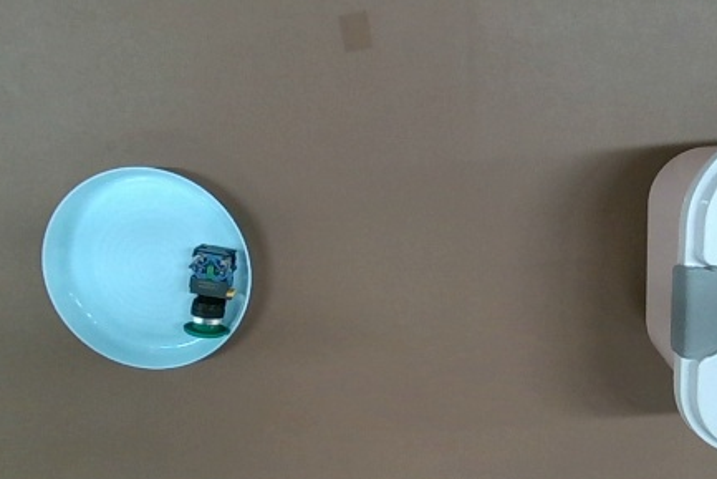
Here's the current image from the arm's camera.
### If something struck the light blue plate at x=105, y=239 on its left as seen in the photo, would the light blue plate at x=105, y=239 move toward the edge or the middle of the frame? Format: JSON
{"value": "the middle"}

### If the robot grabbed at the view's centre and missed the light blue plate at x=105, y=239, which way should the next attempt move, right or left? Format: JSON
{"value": "left"}

